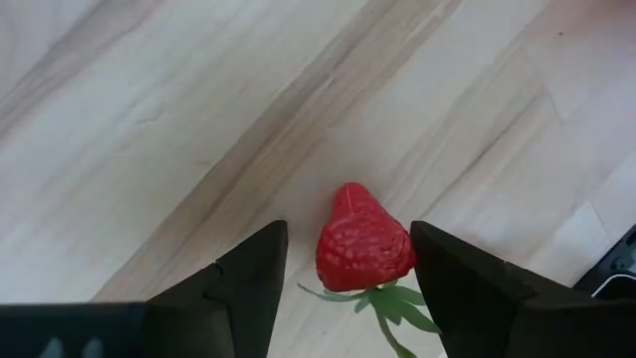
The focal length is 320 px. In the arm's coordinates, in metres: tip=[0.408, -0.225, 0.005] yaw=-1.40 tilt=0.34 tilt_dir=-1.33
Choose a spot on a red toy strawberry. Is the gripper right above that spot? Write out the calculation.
Red toy strawberry: at (363, 252)
Going straight down, the gripper lands at: (350, 237)
Offset right in the picture ≈ -0.004 m
Offset up in the picture ≈ 0.005 m, ignoring height (the point only appears below the landing spot because of the viewpoint)
Picture right, in the arm's axes = (cos(yaw), sin(yaw)) = (cos(-1.40), sin(-1.40)) = (0.170, -0.985)
Picture up, in the arm's axes = (-sin(yaw), cos(yaw)) = (0.985, 0.170)
Move = offset right · picture right + offset up · picture up = -0.004 · (0.170, -0.985) + 0.005 · (0.985, 0.170) = (0.004, 0.005) m
Goal = tip + move = (0.408, -0.225) + (0.004, 0.005) = (0.412, -0.220) m
Distance to move = √(0.004² + 0.005²) = 0.006 m
Lined up (within 0.02 m)? 0.006 < 0.02, so yes
